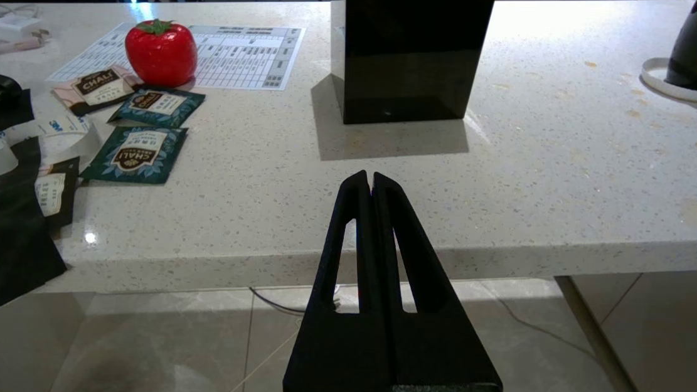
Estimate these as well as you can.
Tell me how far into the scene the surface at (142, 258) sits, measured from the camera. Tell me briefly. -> Depth: 11.6 inches.
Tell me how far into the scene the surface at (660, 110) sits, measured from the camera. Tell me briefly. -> Depth: 19.1 inches.
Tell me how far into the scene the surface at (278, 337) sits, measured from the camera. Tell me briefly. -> Depth: 45.9 inches.
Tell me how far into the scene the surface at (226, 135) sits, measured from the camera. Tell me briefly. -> Depth: 16.3 inches.
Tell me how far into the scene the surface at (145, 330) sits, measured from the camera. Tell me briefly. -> Depth: 45.8 inches.
